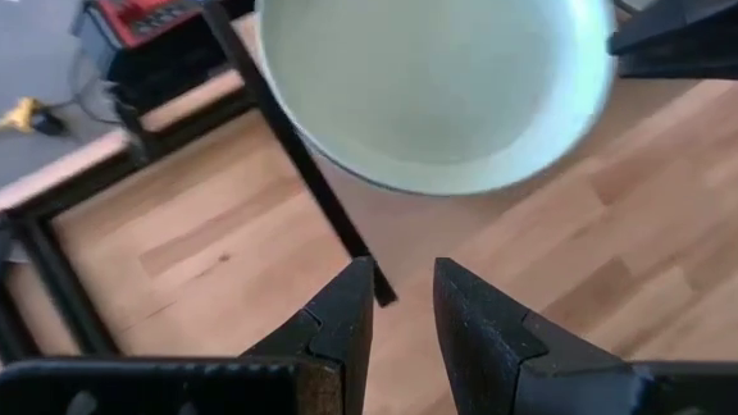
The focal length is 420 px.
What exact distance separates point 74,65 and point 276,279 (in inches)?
50.31

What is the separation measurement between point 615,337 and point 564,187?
0.159 m

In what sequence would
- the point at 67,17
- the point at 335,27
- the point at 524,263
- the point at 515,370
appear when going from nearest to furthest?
the point at 515,370
the point at 335,27
the point at 524,263
the point at 67,17

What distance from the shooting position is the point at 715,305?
43.0 centimetres

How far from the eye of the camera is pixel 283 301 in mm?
387

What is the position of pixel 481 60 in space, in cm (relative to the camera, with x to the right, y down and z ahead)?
(6.9, -9.0, 25.2)

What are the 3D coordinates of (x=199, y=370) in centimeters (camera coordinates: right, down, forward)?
(-1.4, 1.4, 3.5)

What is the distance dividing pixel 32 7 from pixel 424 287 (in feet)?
5.105

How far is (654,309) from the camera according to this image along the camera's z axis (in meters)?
0.422

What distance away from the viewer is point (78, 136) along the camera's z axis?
1212 millimetres

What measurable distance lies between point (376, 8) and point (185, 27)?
832 mm

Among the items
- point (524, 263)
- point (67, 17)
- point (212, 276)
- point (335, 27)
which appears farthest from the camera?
point (67, 17)

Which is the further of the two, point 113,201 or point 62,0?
point 62,0

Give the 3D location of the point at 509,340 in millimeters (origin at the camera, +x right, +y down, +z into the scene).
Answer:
(22, 21, 64)

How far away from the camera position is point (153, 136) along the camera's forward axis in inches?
14.77

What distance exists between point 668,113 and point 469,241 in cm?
27.9

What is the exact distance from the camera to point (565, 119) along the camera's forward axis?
238 mm

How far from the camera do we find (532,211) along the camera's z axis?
1.394 feet

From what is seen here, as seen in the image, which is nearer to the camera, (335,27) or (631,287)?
(335,27)

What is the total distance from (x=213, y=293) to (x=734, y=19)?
15.63 inches

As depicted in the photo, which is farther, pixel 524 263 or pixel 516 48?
pixel 524 263

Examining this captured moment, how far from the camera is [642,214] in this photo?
17.22 inches

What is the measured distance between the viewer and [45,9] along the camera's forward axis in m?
1.268
